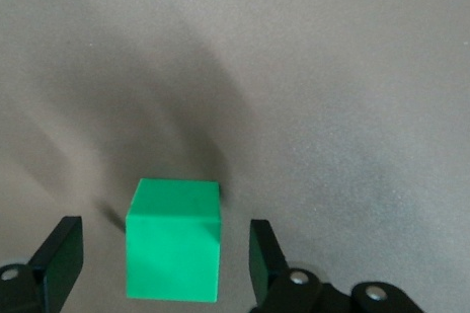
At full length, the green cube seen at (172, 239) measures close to 45 mm.
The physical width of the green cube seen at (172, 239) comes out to 32 mm.
